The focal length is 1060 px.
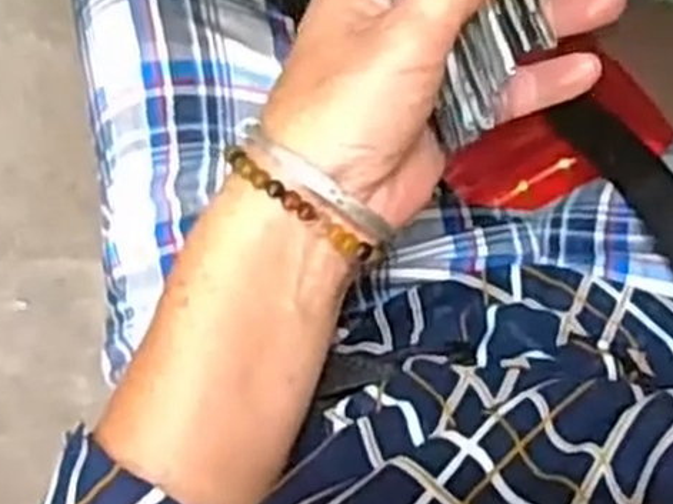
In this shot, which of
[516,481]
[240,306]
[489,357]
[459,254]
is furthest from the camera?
[459,254]

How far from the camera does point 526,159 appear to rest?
0.583 m

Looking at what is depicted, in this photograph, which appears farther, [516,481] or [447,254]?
[447,254]

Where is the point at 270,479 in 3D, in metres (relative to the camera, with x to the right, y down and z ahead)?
(-0.022, 0.075, 0.350)

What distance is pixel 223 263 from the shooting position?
12.84 inches

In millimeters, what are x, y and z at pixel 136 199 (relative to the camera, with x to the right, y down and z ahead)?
(-97, -26, 517)

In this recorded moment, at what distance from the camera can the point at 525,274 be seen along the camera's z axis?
44.8 centimetres

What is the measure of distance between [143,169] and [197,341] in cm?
20.1

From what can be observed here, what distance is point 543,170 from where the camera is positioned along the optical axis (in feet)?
1.868

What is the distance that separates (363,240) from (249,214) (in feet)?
0.118

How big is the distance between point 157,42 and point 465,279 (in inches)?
7.33

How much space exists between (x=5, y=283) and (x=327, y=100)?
0.852 metres

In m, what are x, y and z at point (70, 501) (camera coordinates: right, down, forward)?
(-0.086, 0.081, 0.345)

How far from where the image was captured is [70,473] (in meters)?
0.349

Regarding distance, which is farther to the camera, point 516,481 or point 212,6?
point 212,6

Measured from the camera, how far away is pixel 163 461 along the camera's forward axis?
1.096ft

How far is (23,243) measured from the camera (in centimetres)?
109.5

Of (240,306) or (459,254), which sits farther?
(459,254)

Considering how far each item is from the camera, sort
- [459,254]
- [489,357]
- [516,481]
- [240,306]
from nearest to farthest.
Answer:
1. [516,481]
2. [240,306]
3. [489,357]
4. [459,254]

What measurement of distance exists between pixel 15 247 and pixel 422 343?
0.732 metres

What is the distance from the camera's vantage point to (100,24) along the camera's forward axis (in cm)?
52.0

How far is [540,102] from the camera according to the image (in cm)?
35.5

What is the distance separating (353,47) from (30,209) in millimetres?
831
